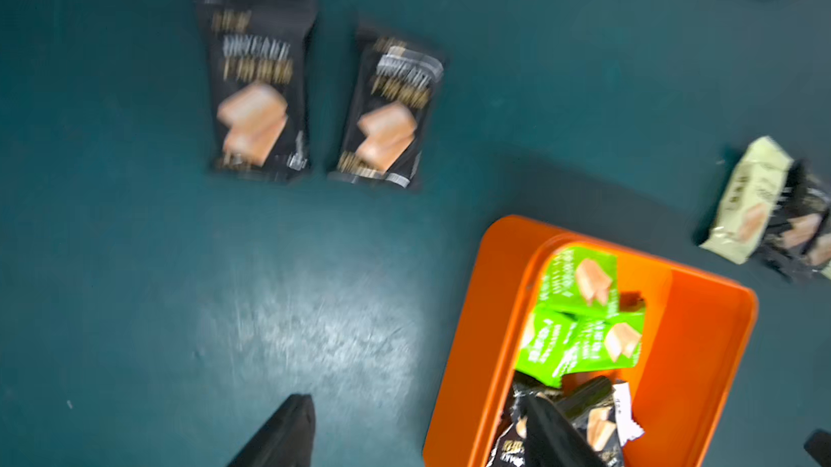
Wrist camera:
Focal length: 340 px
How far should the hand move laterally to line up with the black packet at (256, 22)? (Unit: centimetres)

7.2 centimetres left.

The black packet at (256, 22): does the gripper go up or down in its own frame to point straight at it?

Up.

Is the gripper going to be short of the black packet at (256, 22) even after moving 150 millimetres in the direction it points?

No.

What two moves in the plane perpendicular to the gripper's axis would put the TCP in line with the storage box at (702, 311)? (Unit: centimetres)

21.2 centimetres right / 8.0 centimetres down.

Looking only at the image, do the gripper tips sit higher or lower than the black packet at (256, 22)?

Lower.

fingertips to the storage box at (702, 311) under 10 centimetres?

No.

